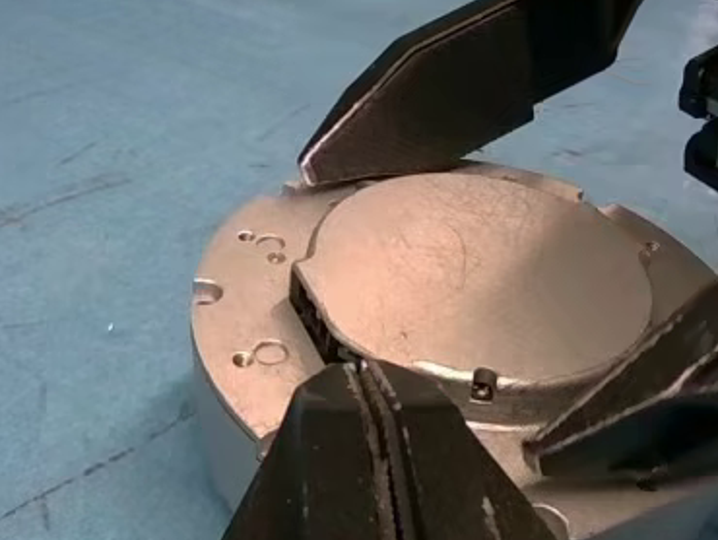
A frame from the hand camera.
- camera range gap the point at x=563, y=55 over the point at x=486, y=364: 2 inches
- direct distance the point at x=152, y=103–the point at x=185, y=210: 3 inches
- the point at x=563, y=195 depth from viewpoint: 6 inches
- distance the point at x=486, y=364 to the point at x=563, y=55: 3 inches
